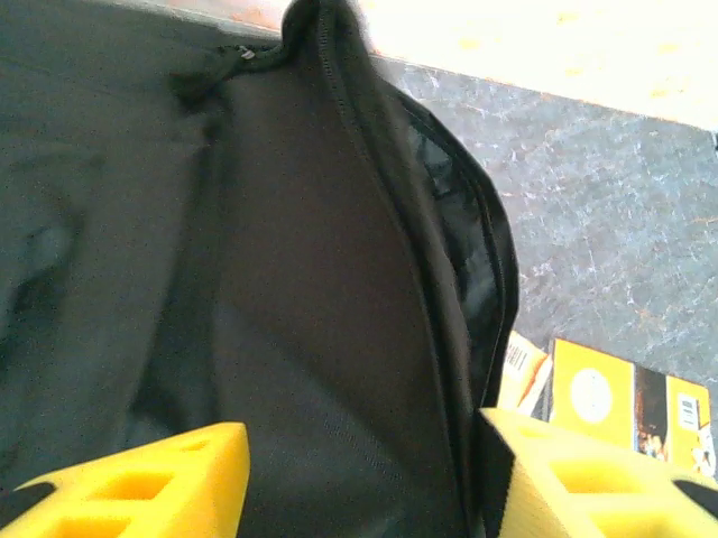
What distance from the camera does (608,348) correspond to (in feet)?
1.526

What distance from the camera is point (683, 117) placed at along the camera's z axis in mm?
603

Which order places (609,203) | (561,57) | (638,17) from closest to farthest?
(638,17) < (561,57) < (609,203)

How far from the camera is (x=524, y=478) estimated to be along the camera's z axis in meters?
0.065

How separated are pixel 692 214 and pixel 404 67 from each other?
42.7 cm

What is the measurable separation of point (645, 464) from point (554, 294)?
42.0 cm

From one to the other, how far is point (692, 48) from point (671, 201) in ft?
0.577

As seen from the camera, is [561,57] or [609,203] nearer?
[561,57]

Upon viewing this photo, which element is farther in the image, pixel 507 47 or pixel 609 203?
pixel 609 203

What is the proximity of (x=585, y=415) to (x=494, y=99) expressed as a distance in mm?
341

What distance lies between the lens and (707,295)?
1.778ft

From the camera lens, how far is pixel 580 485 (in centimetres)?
6.9

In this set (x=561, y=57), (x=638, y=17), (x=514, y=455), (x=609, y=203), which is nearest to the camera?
(x=514, y=455)

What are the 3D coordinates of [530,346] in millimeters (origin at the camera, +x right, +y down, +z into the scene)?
(159, 69, 395)

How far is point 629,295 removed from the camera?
49.4 cm

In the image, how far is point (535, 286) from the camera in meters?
0.448

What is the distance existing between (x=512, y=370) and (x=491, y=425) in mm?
332

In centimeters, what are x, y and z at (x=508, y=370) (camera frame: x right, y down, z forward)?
(13.6, 8.8, 38.4)

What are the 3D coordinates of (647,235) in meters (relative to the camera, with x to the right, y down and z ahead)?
(0.354, -0.041, 0.526)

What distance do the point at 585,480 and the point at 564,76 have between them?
556mm

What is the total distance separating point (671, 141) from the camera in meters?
0.584

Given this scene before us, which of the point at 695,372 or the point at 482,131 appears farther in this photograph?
the point at 695,372

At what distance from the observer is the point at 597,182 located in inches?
20.26
